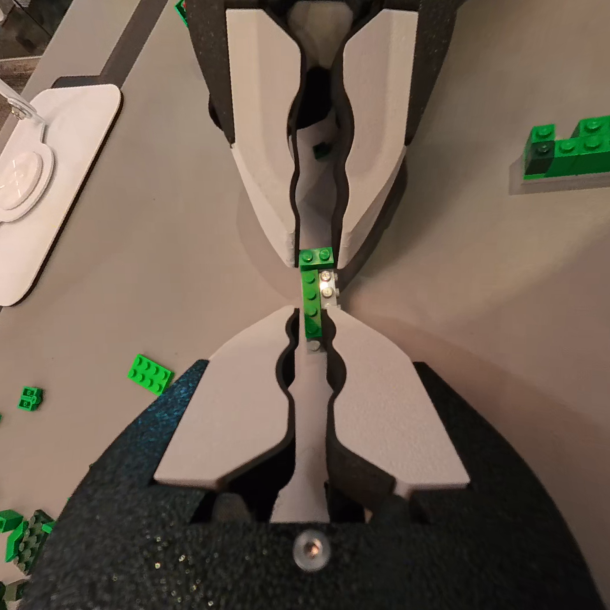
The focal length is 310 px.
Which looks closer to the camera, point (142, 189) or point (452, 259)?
point (452, 259)

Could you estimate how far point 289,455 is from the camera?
0.240ft

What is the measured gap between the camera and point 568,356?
121 mm

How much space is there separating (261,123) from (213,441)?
11.7 centimetres

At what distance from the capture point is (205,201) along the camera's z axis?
0.227 metres

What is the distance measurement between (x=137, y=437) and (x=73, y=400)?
7.58 inches

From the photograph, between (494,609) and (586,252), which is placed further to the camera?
(586,252)

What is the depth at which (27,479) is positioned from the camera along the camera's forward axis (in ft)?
0.676

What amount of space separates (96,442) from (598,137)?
0.298 meters

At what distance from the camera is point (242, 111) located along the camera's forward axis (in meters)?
0.127

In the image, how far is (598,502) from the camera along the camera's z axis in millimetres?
103

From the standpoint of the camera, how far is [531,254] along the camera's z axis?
0.139 metres

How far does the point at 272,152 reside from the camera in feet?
0.430

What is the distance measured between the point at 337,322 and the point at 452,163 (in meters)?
0.114

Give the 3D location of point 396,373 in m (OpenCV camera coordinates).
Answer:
(0.027, 0.020, 0.089)

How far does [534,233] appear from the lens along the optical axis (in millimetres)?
141

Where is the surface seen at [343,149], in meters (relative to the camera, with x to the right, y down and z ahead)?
(0.016, -0.064, 0.138)

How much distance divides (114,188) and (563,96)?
304mm

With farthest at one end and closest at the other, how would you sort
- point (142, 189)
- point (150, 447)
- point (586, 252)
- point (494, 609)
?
point (142, 189)
point (586, 252)
point (150, 447)
point (494, 609)

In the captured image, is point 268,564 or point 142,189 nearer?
point 268,564

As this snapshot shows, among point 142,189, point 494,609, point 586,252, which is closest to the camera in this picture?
point 494,609

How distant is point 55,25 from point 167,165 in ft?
9.531

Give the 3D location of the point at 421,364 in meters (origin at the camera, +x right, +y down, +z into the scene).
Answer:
(0.035, 0.019, 0.093)
